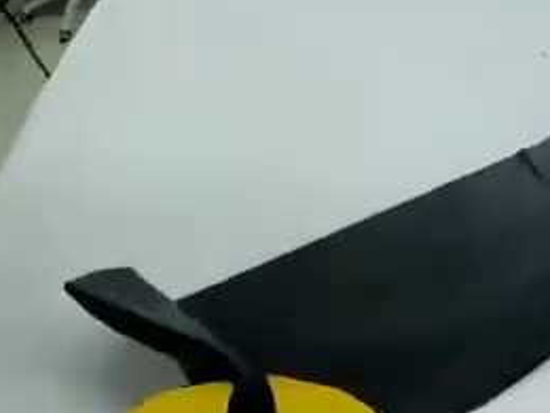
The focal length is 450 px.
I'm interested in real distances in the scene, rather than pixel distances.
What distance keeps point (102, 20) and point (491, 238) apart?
362 mm

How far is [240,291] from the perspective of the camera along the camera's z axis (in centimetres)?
21.2

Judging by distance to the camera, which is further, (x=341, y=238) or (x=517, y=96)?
(x=517, y=96)

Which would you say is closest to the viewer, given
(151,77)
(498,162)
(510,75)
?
(498,162)

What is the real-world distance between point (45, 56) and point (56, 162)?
1636 mm

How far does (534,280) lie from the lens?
0.22 meters

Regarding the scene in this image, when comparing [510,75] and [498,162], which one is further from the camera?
[510,75]

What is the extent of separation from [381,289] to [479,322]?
0.06 m

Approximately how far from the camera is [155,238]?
22.8 centimetres

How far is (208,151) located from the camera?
0.27m

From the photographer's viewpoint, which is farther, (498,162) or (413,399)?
(498,162)

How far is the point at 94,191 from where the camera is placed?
0.799ft

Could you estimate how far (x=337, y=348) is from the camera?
19.6cm

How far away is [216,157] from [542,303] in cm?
20.8

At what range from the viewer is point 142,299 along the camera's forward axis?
0.14m

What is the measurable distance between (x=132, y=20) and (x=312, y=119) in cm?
19.9

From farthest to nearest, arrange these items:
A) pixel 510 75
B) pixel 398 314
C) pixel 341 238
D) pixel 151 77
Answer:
pixel 510 75 > pixel 151 77 > pixel 341 238 > pixel 398 314

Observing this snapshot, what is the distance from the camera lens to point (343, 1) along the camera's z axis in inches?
16.01

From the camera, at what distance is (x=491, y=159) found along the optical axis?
0.28 meters

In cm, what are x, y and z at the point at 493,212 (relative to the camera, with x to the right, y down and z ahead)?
(13.3, 0.5, 25.0)

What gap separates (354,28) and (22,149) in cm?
28.9

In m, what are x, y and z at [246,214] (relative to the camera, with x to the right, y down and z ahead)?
(-0.015, 0.005, 0.242)

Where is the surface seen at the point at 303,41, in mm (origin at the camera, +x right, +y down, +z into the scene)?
(25, -135, 352)
